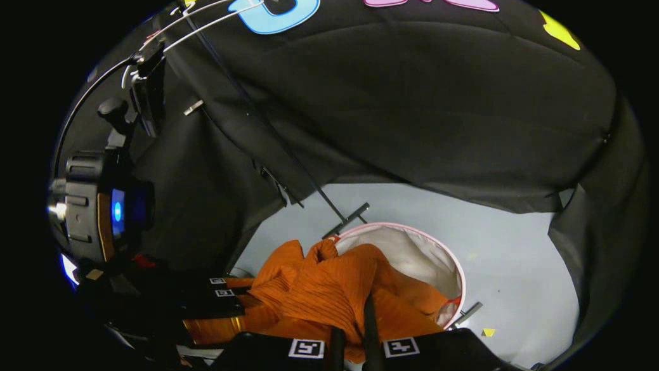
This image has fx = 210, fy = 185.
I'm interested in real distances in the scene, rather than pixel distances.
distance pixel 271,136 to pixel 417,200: 82 cm
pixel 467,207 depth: 86 cm
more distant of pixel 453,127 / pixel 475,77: Pixel 453,127
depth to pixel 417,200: 98 cm
